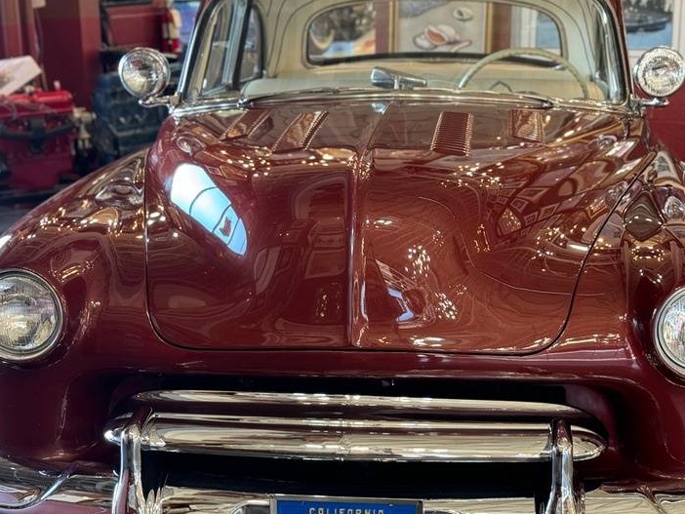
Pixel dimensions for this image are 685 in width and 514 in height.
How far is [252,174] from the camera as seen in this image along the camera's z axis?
2697 millimetres

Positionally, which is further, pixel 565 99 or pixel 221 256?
pixel 565 99

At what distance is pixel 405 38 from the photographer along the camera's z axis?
6286mm

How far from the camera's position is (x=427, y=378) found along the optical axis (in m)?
2.27

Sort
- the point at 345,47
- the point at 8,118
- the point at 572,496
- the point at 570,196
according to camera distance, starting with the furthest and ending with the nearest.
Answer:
1. the point at 345,47
2. the point at 8,118
3. the point at 570,196
4. the point at 572,496

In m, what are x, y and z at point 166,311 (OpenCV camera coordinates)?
(-0.37, 0.12, 2.39)

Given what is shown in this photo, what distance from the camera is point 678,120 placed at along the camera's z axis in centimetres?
688

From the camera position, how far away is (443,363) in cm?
225

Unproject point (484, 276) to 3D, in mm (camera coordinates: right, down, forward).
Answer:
(304, 42, 2395)

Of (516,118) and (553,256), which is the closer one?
(553,256)

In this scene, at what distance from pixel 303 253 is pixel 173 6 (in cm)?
963

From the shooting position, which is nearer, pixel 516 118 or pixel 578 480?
pixel 578 480

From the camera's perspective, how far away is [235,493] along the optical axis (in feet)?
7.37

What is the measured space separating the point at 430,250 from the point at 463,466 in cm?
47

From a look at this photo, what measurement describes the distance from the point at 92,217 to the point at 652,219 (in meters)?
1.29

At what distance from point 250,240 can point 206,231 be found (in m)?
0.13

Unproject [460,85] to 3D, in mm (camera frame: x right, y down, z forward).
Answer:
(356, -519, 3401)

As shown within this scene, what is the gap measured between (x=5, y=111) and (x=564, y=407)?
580 cm

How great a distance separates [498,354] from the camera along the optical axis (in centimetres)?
226

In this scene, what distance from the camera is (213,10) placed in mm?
3653

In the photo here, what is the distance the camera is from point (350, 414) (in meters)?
2.28

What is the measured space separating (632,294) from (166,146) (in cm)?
139

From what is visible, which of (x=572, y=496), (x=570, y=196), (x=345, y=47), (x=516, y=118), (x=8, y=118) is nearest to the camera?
(x=572, y=496)
